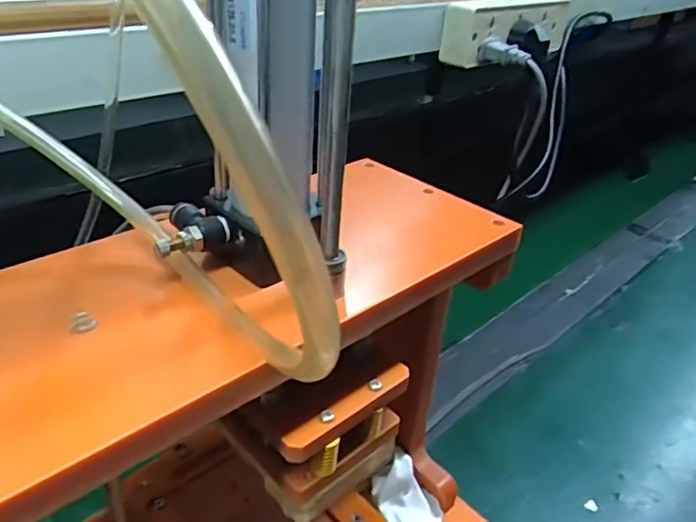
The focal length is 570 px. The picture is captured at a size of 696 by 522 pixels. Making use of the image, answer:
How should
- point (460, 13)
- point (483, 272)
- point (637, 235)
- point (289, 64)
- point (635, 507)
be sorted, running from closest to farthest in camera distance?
point (289, 64) < point (483, 272) < point (460, 13) < point (635, 507) < point (637, 235)

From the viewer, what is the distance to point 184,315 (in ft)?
0.739

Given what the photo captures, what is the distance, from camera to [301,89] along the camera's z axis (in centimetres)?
22.2

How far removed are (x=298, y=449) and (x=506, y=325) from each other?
70.3 cm

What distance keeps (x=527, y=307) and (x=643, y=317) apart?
0.170 meters

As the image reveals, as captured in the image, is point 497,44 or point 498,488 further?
point 498,488

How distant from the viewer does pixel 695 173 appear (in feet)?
4.592

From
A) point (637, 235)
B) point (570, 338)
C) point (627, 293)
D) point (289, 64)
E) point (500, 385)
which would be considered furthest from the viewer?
point (637, 235)

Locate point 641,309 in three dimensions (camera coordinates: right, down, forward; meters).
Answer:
(0.453, 0.073, 0.919)

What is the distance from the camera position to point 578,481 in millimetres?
638

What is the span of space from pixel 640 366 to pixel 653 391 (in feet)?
0.142

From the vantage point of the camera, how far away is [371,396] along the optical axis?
10.61 inches

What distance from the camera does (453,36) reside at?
0.479 meters

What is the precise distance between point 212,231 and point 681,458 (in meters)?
0.639

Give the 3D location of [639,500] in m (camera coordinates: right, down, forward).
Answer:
(0.294, 0.241, 0.615)

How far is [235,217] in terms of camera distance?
24.9cm

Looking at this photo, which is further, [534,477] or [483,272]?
[534,477]

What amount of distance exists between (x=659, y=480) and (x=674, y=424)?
108mm

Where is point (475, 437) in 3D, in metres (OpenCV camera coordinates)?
(0.140, 0.194, 0.660)

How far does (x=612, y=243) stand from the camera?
1052 mm

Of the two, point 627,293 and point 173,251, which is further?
point 627,293

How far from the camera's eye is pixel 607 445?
2.238 ft

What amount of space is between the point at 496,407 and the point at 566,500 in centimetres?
11.7
